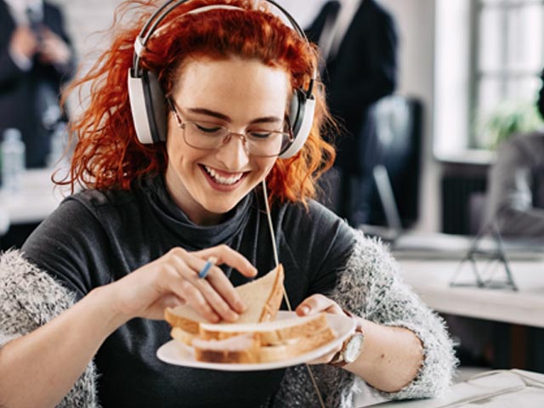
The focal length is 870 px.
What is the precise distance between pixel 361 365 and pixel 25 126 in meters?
3.80

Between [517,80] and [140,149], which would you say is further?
[517,80]

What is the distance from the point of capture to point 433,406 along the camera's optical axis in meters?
1.21

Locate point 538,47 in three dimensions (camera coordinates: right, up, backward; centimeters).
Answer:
(160, 94, -521)

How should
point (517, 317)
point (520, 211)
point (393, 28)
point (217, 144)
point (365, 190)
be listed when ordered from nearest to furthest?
point (217, 144)
point (517, 317)
point (520, 211)
point (393, 28)
point (365, 190)

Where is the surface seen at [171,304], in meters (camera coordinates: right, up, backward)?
(-0.13, -0.13, -1.08)

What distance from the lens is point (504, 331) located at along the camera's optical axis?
7.16 ft

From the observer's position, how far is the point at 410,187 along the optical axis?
583cm

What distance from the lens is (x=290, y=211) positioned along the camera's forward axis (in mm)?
1459

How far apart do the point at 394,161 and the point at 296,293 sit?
14.1 ft

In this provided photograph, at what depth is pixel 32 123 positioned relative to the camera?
186 inches

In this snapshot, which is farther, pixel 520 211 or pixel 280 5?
pixel 520 211

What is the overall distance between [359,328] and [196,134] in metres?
0.36

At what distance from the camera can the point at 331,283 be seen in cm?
143

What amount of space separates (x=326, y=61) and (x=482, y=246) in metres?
1.62

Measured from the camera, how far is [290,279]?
1.42 m

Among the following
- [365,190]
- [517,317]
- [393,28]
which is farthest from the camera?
[365,190]

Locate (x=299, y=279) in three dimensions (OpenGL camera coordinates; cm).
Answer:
(5, -12, -142)

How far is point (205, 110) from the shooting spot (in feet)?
3.96

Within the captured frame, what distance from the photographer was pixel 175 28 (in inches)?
49.6

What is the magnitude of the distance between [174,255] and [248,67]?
0.33 metres

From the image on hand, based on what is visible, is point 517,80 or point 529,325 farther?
point 517,80

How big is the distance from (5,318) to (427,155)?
482 cm
